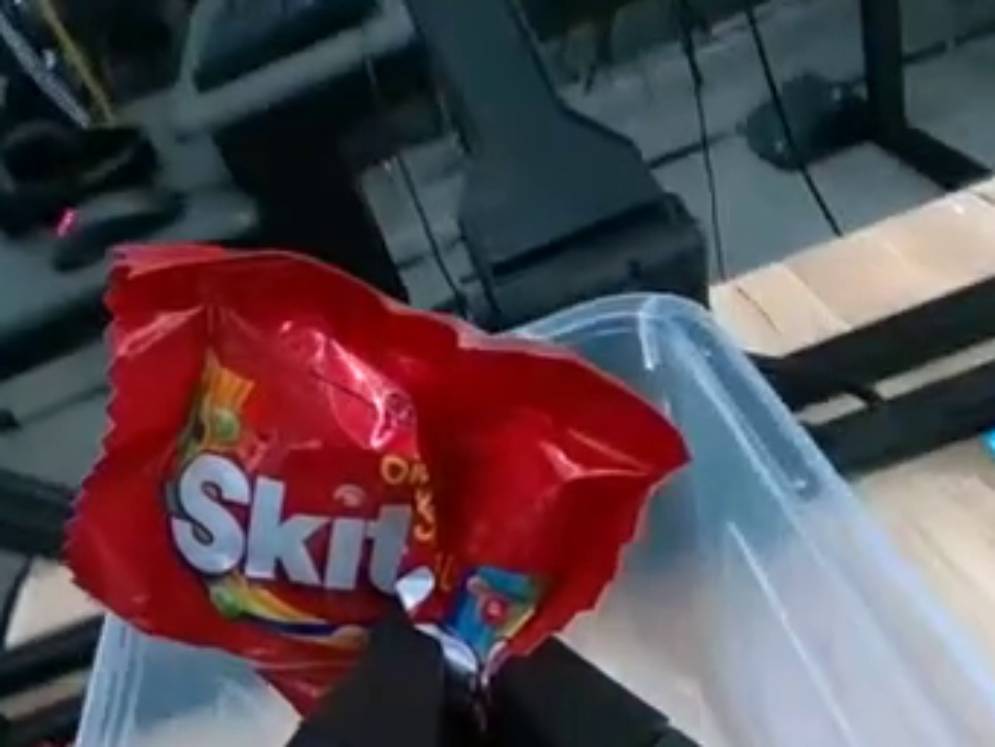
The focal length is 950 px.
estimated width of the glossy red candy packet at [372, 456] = 6 cm.
